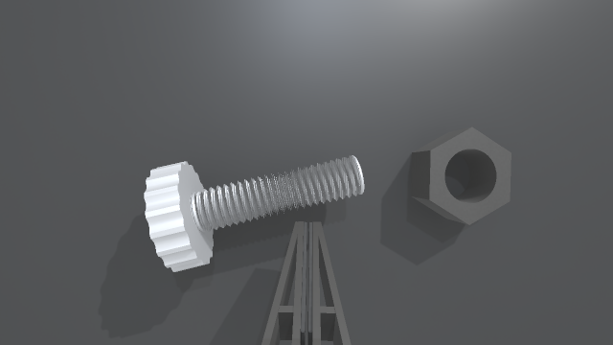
Is the separation between the bolt seen at x=199, y=212 and the camera under 0.1m? True or false?
True
How far away from the viewer does the nut seen at x=482, y=175 sit?
The nut seen at x=482, y=175 sits about 0.104m away.
Guess how far the spot at x=238, y=260 is from the lens.
Maybe 0.103m.
Q: distance between the nut seen at x=482, y=175 and the bolt seen at x=199, y=212?
Around 0.088m, point to point.
please estimate depth for the spot at x=366, y=112
Close to 0.107m.
I'm wondering how far the spot at x=238, y=260 is from the spot at x=559, y=77.
The distance is about 0.129m.
Please determine how far apart the spot at x=519, y=158 and the spot at x=523, y=97 are.
Estimated: 0.022m.
